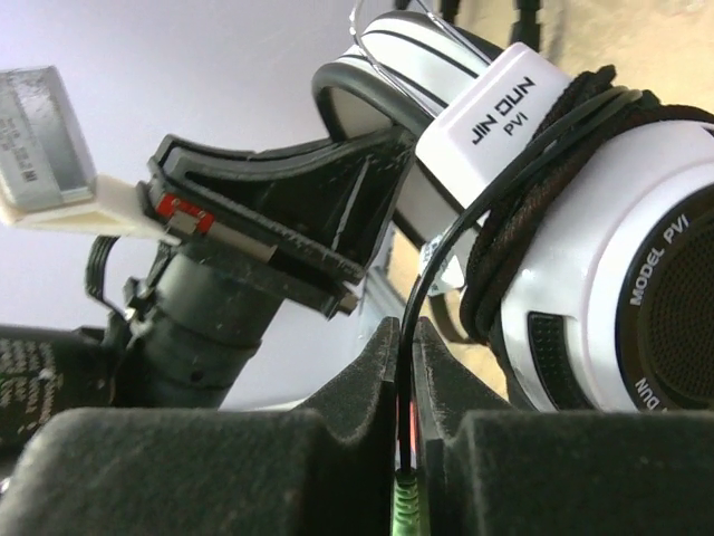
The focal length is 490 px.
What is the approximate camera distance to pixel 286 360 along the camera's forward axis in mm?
887

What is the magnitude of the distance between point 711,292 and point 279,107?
646mm

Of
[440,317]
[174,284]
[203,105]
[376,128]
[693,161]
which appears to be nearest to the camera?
[693,161]

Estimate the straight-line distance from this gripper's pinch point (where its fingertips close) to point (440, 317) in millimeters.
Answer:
450

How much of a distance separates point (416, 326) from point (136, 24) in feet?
2.013

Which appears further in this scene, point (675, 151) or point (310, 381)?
point (310, 381)

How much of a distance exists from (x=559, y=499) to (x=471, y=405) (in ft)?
0.166

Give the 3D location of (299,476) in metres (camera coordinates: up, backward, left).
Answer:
(-0.015, -0.036, 0.004)

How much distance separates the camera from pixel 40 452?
3.5 centimetres

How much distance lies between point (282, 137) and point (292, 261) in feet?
1.716

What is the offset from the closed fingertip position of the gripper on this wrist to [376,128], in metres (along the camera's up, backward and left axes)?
(0.085, -0.090, 0.005)

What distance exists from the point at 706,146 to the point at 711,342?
50 millimetres

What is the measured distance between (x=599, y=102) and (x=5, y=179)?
182 millimetres

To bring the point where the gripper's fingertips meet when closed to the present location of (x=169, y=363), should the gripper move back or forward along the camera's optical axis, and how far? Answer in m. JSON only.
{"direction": "forward", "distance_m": 0.072}

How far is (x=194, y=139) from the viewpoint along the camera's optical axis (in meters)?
0.669

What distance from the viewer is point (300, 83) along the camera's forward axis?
68.0cm

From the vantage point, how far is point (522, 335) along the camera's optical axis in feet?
0.414

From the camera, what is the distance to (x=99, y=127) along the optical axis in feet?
2.068

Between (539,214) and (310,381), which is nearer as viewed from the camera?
(539,214)

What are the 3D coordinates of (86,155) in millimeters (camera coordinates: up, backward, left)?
(40, -184, 96)

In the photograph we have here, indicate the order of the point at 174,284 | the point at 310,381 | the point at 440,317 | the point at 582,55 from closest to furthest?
the point at 174,284 < the point at 582,55 < the point at 440,317 < the point at 310,381

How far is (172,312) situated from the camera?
21.7 cm

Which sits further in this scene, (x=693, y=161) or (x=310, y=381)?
(x=310, y=381)

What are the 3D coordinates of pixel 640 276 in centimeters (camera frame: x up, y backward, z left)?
(-0.2, -10.4, -6.5)

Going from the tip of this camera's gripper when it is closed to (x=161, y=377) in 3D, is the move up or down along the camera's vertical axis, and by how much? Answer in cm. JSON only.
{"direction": "down", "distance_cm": 3.1}

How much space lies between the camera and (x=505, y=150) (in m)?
0.126

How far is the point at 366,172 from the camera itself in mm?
237
